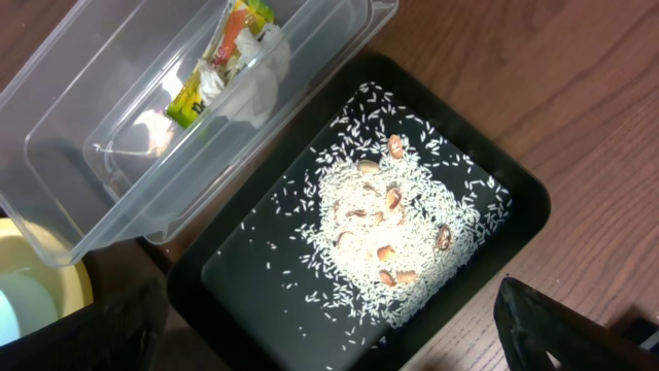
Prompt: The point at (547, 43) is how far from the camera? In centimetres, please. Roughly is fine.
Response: 27 cm.

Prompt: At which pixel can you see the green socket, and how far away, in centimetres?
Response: This photo doesn't show any green socket.

